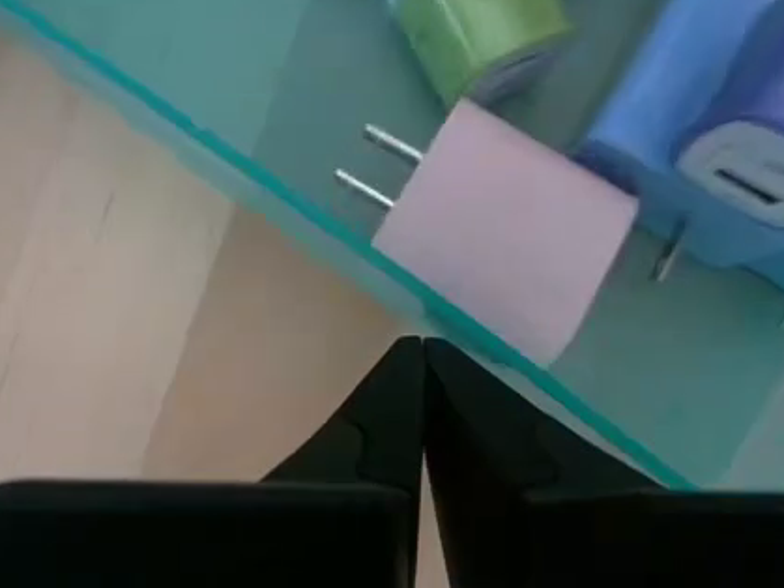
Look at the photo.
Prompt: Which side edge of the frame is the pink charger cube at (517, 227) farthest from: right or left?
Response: left

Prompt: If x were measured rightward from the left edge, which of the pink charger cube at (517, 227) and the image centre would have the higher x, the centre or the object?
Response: the object

